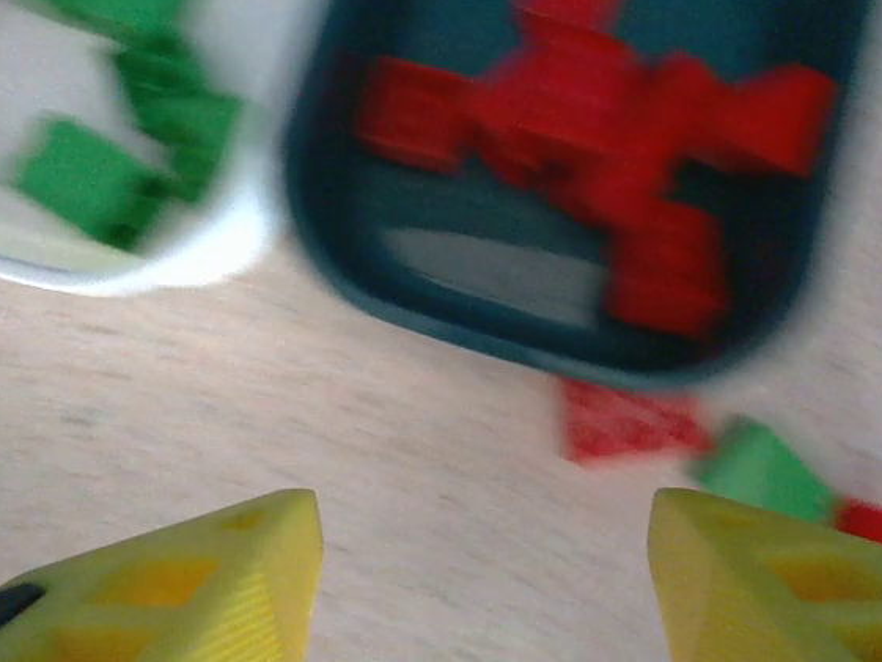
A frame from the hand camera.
If sunlight bounced off a mirror at the red lego located at (412, 118) and landed on the green lego located at (84, 178), which way in the frame would the reflected light travel, left or right?
=> Left
With only rightward moves allowed in the camera's view, which of the green lego located at (84, 178) or the red lego located at (412, 118) should be moved to close the gap between them?
=> The green lego
